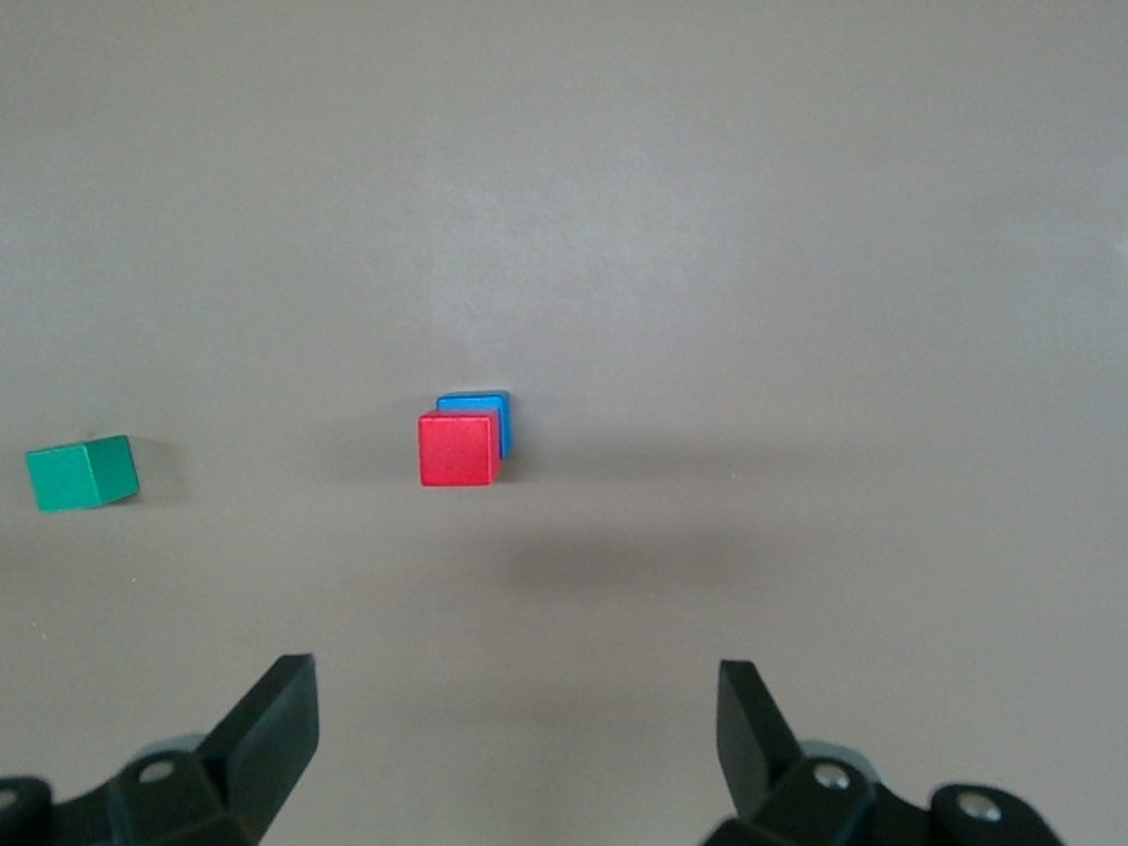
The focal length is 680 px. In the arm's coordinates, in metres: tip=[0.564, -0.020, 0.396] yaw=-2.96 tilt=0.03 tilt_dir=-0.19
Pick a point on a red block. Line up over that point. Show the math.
Red block: pixel (460, 453)
Where the gripper would land: (563, 447)
Gap right in the image ~ -0.067 m
Gap up in the image ~ 0.010 m
Image right, in the arm's axes = (cos(yaw), sin(yaw)) = (cos(-2.96), sin(-2.96)) = (-0.984, -0.181)
Image up, in the arm's axes = (-sin(yaw), cos(yaw)) = (0.181, -0.984)
Move = gap right * image right + gap up * image up = -0.067 * (-0.984, -0.181) + 0.010 * (0.181, -0.984) = (0.068, 0.002) m
Goal = tip + move = (0.564, -0.020) + (0.068, 0.002) = (0.632, -0.018) m
Distance to move = sqrt(0.068**2 + 0.002**2) = 0.068 m
Lined up before the move (within 0.02 m)? 0.068 >= 0.02, so no
